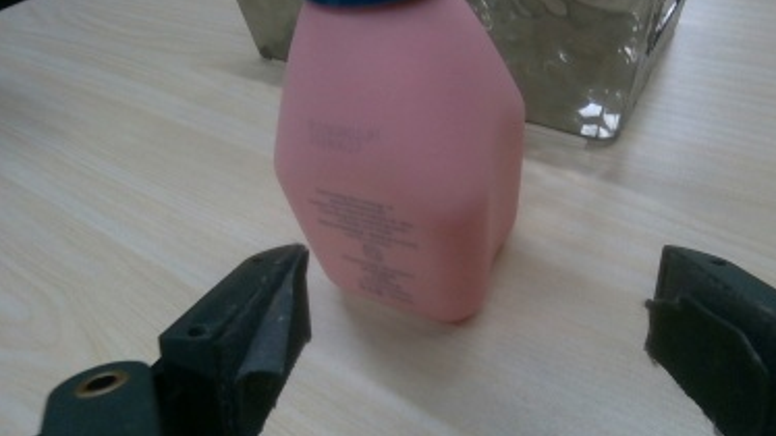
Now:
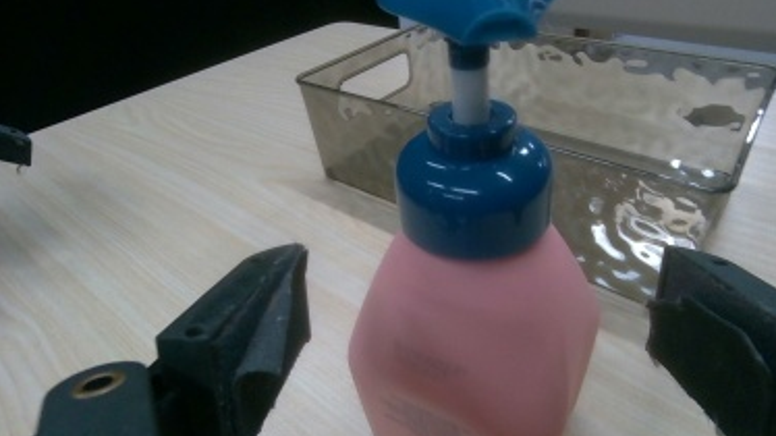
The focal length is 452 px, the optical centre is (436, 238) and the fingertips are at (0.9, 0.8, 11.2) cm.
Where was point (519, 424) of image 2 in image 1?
[439, 193]
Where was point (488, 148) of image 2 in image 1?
out of view
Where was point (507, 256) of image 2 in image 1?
[404, 0]
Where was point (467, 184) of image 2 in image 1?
out of view
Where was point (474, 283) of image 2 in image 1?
[376, 34]
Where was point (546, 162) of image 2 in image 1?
out of view
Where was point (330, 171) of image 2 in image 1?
[266, 50]
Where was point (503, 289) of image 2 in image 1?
[403, 42]
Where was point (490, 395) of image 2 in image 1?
[406, 163]
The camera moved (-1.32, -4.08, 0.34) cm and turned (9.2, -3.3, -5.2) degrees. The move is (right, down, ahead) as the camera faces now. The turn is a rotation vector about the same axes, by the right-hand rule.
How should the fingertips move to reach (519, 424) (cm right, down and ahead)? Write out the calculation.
Match in image 1: (439, 193)
Lens distortion: small
Without the rotation = (439, 193) rotated by (-9.2, 3.3, 5.2) degrees = (466, 267)
Parallax in y = 267 - 424 = -157 px
Pixels from centre = 267 - 238 = 29 px
Depth = (focal length * move down - pixels from centre * move ahead) / parallax = (452 * (-4.08) - 29 * 0.34) / (-157) = (-1844.16 - 9.86) / (-157) = -1854.02 / (-157) = 11.8 cm
Right of the camera = (x - centre x) * depth / focal length = (519 - 436) * 11.8 / 452 = 2.2 cm
Down from the camera = (y - centre y) * depth / focal length = (424 - 238) * 11.8 / 452 = 4.9 cm
From the fingertips = (right, down, depth) - fingertips = (2.2, 4.9, 11.8) - (0.9, 0.8, 11.2) = (1.3, 4.1, 0.6) cm
Would the fingertips close on that exact spot? no
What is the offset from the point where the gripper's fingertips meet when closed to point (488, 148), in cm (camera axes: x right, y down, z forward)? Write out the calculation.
Match in image 1: out of view, so can't triangulate
Depth by eye ≈ 9.5 cm
Right of the camera = (x - centre x) * depth / focal length = (488 - 436) * 9.5 / 452 = 1.1 cm
Down from the camera = (y - centre y) * depth / focal length = (148 - 238) * 9.5 / 452 = -1.9 cm
From the fingertips = (right, down, depth) - fingertips = (1.1, -1.9, 9.5) - (0.9, 0.8, 11.2) = (0.2, -2.7, -1.7) cm
Would the fingertips close on that exact spot? no
